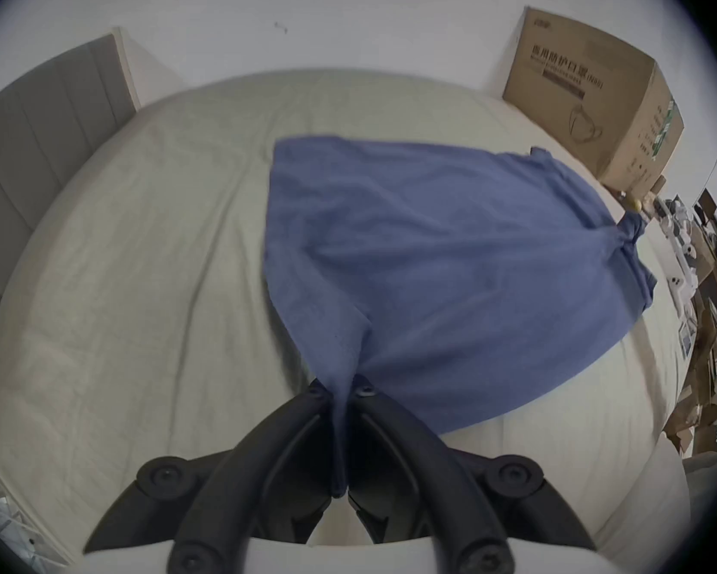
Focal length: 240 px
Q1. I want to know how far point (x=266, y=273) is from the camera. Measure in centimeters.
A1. About 18.0 cm

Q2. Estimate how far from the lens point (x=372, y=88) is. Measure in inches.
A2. About 19.1 in

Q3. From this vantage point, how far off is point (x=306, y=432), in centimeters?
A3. About 7.0 cm

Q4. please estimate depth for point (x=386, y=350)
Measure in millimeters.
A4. About 164 mm

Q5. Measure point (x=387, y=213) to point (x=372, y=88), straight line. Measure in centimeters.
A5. About 50.0 cm

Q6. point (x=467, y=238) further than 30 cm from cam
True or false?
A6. False

